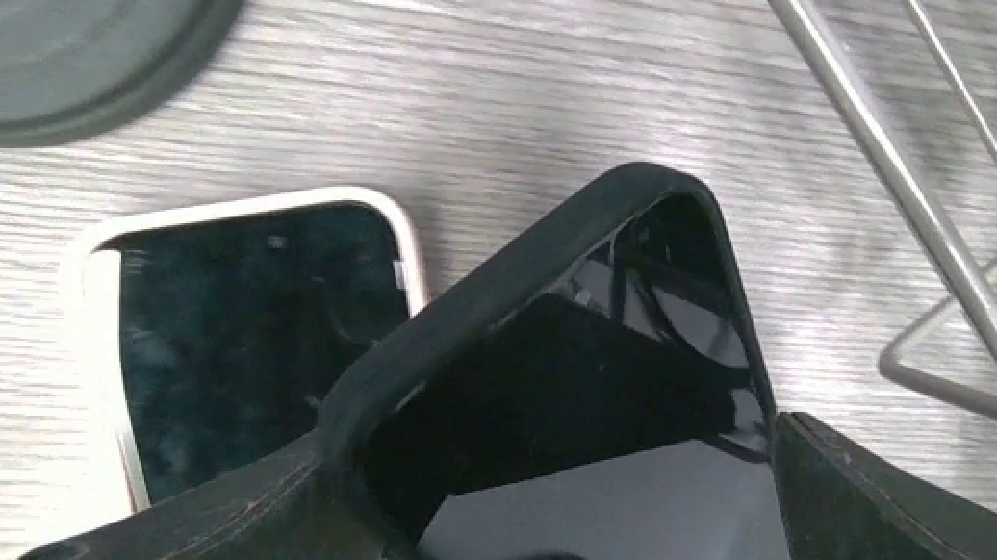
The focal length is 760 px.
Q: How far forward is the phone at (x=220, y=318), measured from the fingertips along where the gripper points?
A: The phone at (x=220, y=318): 0.028 meters.
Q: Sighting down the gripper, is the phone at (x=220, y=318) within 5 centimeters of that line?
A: no
